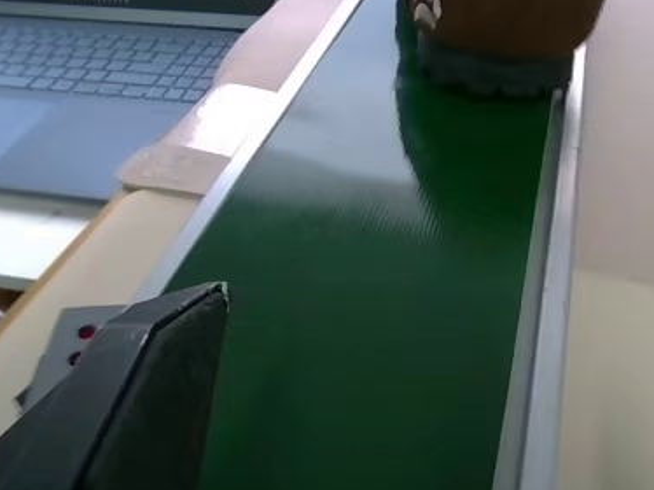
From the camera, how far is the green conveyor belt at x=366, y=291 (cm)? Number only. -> 15.0
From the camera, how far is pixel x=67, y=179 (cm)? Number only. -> 42.3
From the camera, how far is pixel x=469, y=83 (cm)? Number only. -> 20.9
